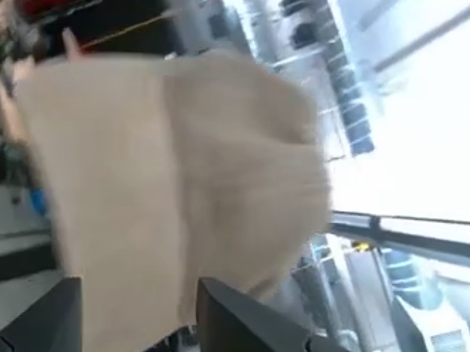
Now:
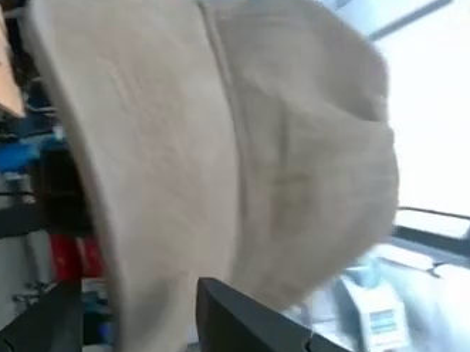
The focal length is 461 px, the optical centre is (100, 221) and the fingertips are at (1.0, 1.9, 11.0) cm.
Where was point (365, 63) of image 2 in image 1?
[291, 100]
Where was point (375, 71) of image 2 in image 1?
[300, 105]
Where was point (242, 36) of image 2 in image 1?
[185, 90]
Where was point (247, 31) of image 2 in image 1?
[190, 87]
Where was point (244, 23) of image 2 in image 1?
[188, 81]
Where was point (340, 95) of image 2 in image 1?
[267, 127]
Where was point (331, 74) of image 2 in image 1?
[260, 111]
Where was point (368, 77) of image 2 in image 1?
[294, 110]
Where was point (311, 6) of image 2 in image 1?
[244, 64]
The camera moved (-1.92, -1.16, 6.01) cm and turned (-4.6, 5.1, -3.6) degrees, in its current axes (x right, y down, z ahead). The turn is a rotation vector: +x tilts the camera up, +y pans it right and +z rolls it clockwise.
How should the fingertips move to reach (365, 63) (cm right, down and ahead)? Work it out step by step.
Same point in image 1: (291, 100)
Lens distortion: small
With the camera's turn undone = (291, 100) rotated by (4.6, -5.1, 3.6) degrees = (257, 75)
Disparity in x = 257 - 365 = -108 px
Pixels from centre = 257 - 100 = 157 px
Depth = (focal length * move right - pixels from centre * move ahead) / disparity = (461 * (-1.92) - 157 * 6.01) / (-108) = (-885.12 - 943.57) / (-108) = -1828.69 / (-108) = 16.9 cm
Right of the camera = (x - centre x) * depth / focal length = (365 - 100) * 16.9 / 461 = 9.7 cm
Down from the camera = (y - centre y) * depth / focal length = (63 - 221) * 16.9 / 461 = -5.8 cm
From the fingertips = (right, down, depth) - fingertips = (9.7, -5.8, 16.9) - (1.0, 1.9, 11.0) = (8.7, -7.7, 5.9) cm
Would the fingertips close on that exact spot? no
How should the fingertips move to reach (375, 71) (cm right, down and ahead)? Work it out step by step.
Same point in image 1: (300, 105)
Lens distortion: small
With the camera's turn undone = (300, 105) rotated by (4.6, -5.1, 3.6) degrees = (265, 81)
Disparity in x = 265 - 375 = -110 px
Pixels from centre = 265 - 100 = 165 px
Depth = (focal length * move right - pixels from centre * move ahead) / disparity = (461 * (-1.92) - 165 * 6.01) / (-110) = (-885.12 - 991.65) / (-110) = -1876.77 / (-110) = 17.1 cm
Right of the camera = (x - centre x) * depth / focal length = (375 - 100) * 17.1 / 461 = 10.2 cm
Down from the camera = (y - centre y) * depth / focal length = (71 - 221) * 17.1 / 461 = -5.6 cm
From the fingertips = (right, down, depth) - fingertips = (10.2, -5.6, 17.1) - (1.0, 1.9, 11.0) = (9.2, -7.5, 6.1) cm
Would the fingertips close on that exact spot? no
